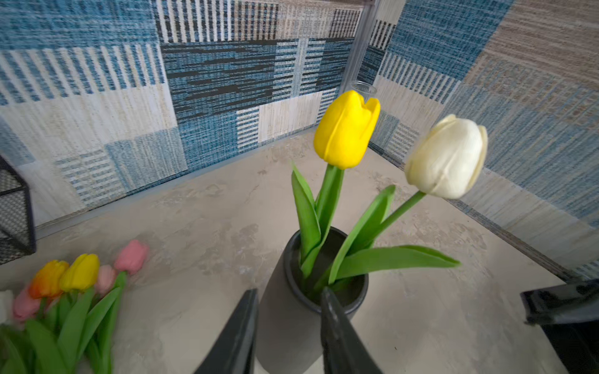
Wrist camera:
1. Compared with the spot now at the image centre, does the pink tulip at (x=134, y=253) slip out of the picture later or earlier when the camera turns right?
earlier
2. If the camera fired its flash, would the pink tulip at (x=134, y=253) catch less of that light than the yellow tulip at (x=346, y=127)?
yes
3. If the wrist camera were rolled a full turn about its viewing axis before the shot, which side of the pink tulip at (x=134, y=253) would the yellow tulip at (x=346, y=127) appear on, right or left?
right
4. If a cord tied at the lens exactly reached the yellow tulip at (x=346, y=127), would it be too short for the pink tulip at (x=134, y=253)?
yes
